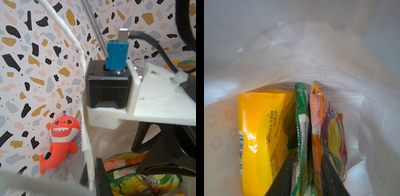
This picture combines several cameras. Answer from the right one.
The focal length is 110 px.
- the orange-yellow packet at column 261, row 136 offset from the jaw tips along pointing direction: 3.1cm
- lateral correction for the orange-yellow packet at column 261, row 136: left
